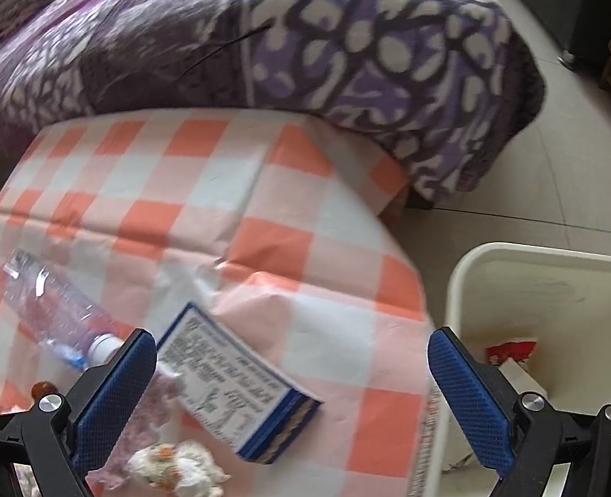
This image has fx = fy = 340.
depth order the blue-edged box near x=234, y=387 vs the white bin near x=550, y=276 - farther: the white bin
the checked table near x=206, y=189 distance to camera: 28 cm
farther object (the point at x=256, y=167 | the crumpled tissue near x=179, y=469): the point at x=256, y=167
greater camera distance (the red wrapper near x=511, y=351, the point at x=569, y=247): the point at x=569, y=247
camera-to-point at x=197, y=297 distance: 23 cm
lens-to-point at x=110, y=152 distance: 32 cm
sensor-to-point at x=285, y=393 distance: 18 cm
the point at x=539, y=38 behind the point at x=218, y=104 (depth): 40 cm
